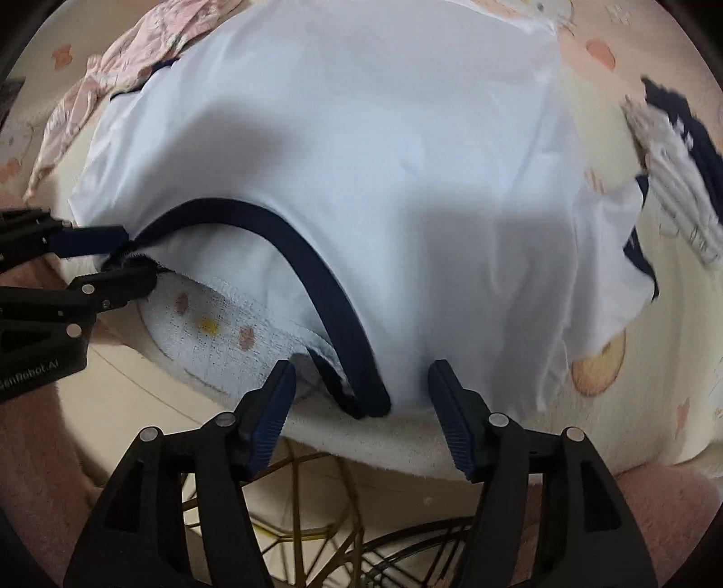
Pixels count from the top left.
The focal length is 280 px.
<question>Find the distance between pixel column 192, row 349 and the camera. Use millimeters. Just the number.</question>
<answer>113</answer>
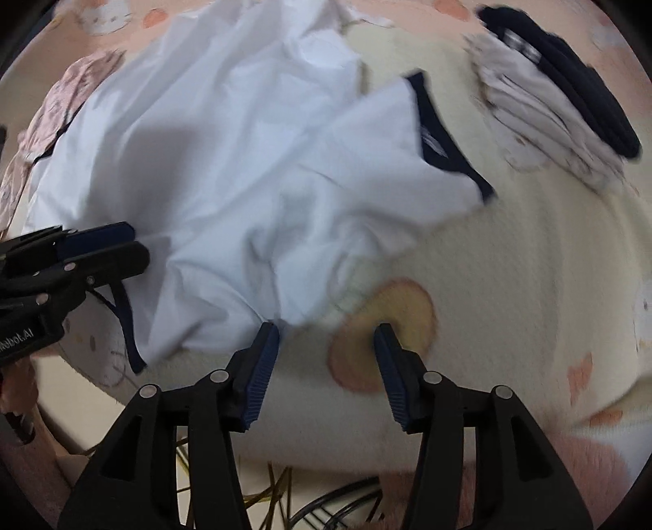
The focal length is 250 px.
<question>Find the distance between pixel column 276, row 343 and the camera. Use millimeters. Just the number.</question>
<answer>112</answer>
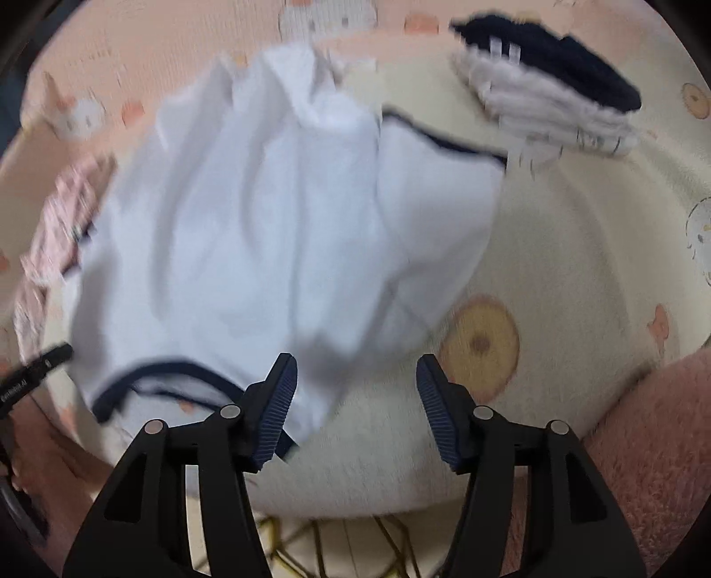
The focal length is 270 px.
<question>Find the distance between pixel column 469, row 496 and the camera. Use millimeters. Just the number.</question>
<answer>45</answer>
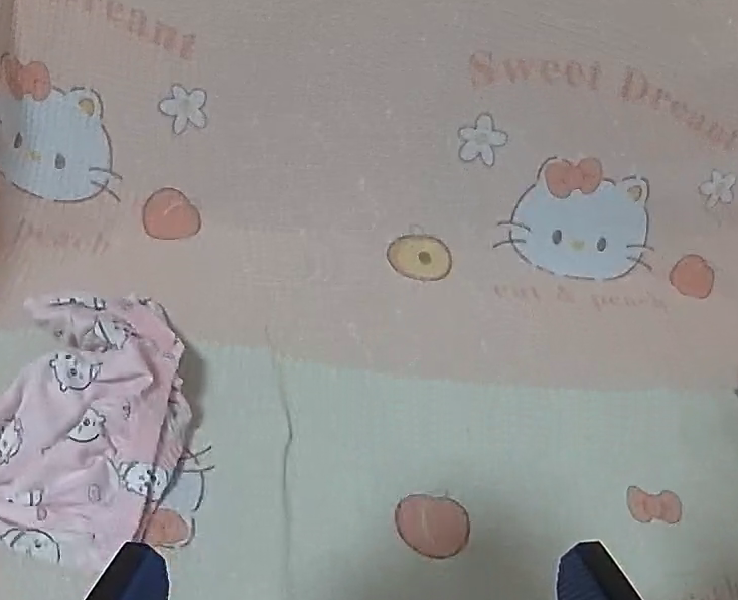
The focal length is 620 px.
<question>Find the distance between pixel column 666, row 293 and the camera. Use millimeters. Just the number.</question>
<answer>680</answer>
